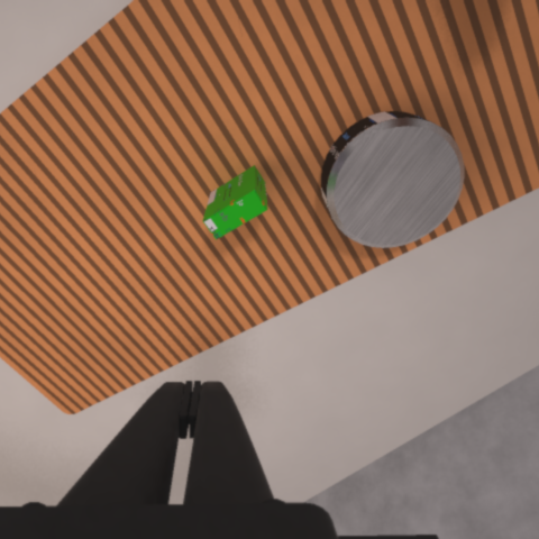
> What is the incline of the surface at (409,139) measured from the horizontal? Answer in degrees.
Roughly 0°
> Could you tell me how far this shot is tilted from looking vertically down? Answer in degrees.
Roughly 29°
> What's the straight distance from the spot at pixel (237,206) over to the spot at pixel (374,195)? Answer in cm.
Roughly 9 cm
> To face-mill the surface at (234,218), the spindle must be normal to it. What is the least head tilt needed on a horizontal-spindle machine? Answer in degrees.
Roughly 90°
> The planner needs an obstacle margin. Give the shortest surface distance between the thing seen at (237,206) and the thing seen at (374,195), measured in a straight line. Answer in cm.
Roughly 4 cm
